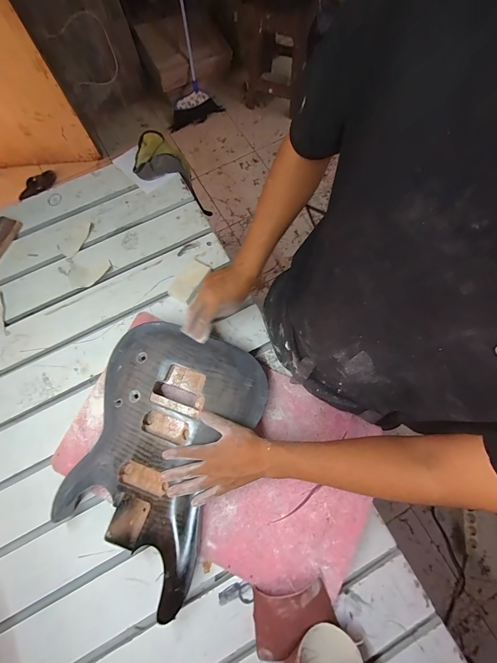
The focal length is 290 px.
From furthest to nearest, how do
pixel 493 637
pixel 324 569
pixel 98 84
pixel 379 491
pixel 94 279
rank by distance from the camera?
1. pixel 98 84
2. pixel 493 637
3. pixel 94 279
4. pixel 324 569
5. pixel 379 491

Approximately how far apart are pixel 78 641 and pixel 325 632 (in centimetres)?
39.1

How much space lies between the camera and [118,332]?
0.61 m

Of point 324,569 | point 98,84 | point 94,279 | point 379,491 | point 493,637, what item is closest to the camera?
point 379,491

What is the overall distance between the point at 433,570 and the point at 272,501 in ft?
3.53

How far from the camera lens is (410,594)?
1.541 feet

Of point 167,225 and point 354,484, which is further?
point 167,225

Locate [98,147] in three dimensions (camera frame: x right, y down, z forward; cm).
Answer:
(-88.8, -109.4, 170.6)

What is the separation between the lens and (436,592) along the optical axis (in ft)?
3.47

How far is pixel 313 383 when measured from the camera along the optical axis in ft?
1.61

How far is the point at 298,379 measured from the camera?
506 millimetres

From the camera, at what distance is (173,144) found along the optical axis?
165.8cm

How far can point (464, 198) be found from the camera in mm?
188

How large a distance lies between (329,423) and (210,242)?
46.5cm

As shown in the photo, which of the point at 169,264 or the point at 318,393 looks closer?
the point at 318,393

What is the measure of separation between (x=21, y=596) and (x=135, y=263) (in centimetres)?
63.7

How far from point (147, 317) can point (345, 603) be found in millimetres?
617

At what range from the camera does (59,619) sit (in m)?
0.47

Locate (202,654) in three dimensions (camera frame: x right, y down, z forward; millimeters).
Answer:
(-71, 504, 448)

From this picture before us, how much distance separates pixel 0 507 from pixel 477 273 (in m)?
0.77

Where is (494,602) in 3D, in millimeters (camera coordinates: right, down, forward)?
(939, 1034, 1097)

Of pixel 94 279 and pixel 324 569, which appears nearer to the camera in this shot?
pixel 324 569

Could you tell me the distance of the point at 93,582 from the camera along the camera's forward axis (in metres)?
0.48
